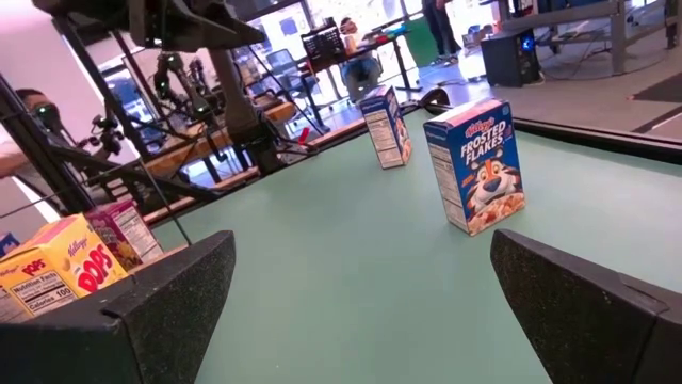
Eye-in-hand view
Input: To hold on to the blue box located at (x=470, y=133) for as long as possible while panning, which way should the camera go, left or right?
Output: right
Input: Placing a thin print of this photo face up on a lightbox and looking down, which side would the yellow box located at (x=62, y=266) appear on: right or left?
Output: left
